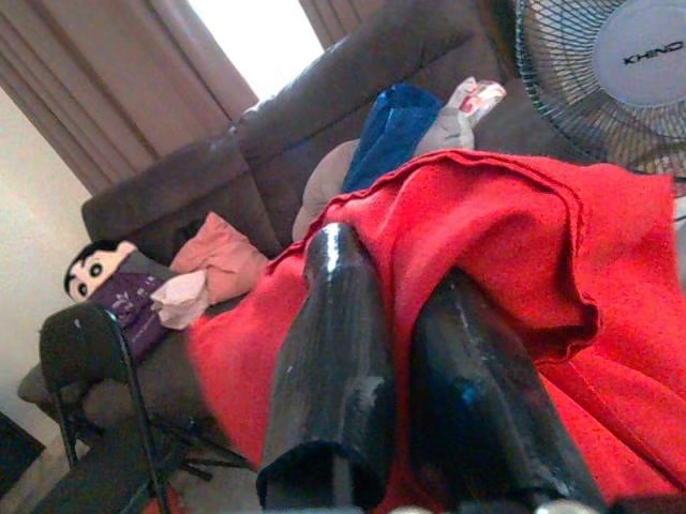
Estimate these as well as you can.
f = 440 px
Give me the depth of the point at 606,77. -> Maybe 42.1cm.
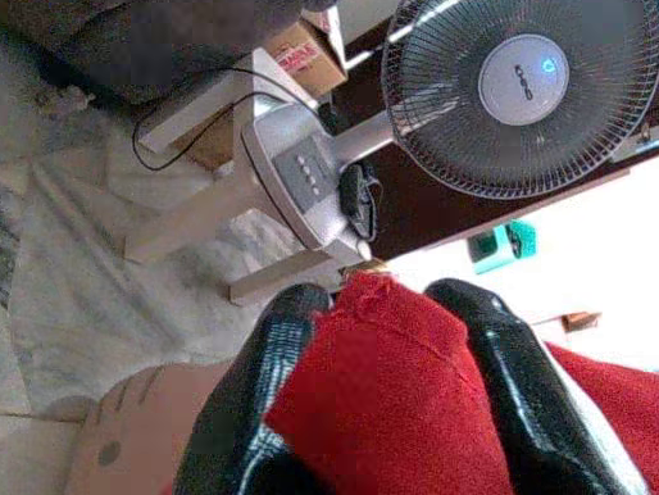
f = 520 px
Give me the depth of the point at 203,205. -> Maybe 85.3cm.
